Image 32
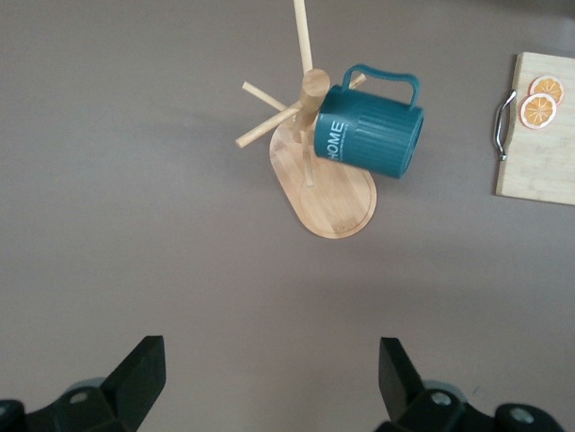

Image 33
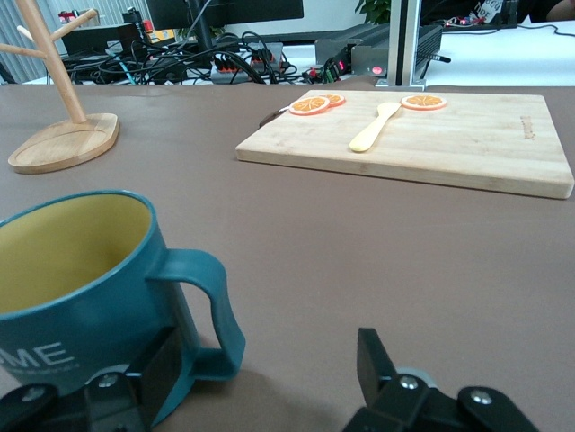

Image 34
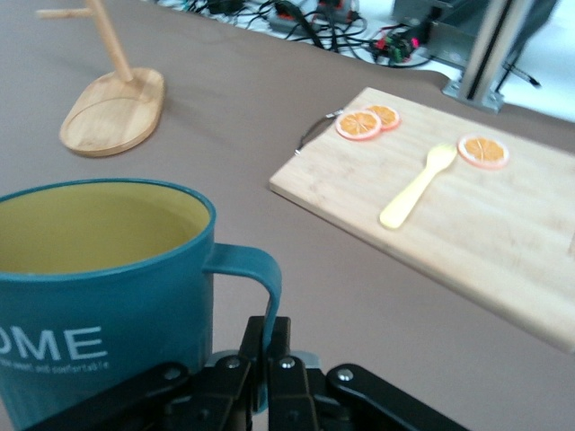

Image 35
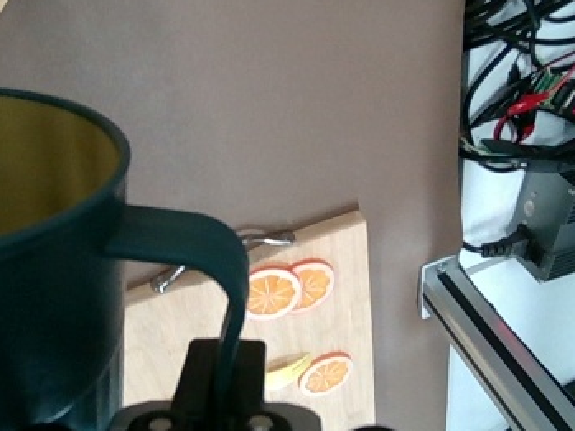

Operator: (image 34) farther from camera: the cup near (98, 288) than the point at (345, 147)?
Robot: No
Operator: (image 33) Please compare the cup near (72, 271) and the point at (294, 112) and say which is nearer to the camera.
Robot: The cup near (72, 271), I think.
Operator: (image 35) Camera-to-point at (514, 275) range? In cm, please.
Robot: I'd say 70.7 centimetres.
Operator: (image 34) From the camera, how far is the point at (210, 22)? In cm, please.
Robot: I'd say 72.2 centimetres.
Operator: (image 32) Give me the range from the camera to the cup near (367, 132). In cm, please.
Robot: 32.2 centimetres, roughly.
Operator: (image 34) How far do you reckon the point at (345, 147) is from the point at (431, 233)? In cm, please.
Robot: About 15.3 centimetres apart.
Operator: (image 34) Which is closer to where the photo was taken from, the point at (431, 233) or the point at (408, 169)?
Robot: The point at (431, 233).
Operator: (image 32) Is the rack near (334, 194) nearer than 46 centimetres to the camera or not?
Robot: No
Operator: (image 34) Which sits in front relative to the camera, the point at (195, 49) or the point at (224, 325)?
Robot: It looks like the point at (224, 325) is nearer.
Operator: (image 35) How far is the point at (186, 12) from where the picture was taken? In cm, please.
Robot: About 37.4 centimetres.
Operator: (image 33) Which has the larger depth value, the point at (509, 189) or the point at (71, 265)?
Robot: the point at (509, 189)
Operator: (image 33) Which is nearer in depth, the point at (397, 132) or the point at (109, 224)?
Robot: Looks like the point at (109, 224).
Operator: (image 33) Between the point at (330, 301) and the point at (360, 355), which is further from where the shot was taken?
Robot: It's the point at (330, 301).
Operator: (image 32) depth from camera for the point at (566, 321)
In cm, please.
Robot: Estimated at 63.7 centimetres.
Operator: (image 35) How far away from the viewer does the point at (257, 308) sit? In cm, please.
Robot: Roughly 53.5 centimetres.
